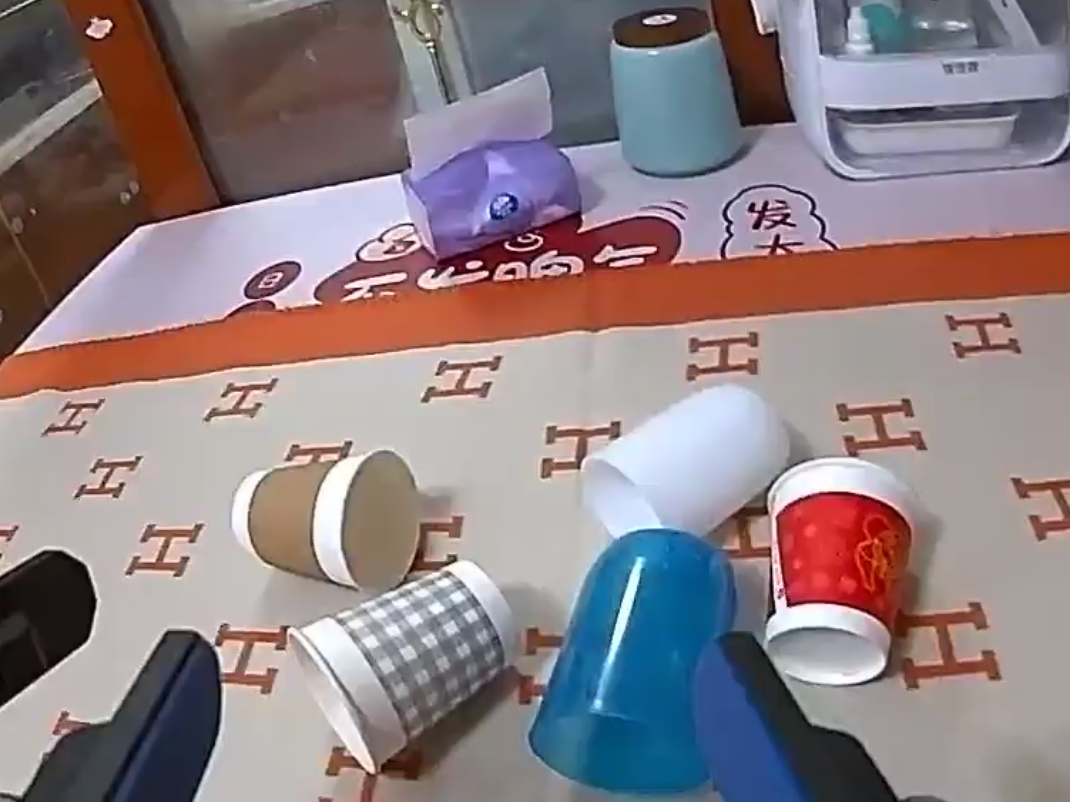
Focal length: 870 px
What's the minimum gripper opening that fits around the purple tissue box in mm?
83 millimetres

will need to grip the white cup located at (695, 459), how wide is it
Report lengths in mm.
60 millimetres

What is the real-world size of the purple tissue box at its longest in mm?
143 millimetres

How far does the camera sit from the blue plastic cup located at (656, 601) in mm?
341 millimetres

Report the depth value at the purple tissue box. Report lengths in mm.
713 millimetres

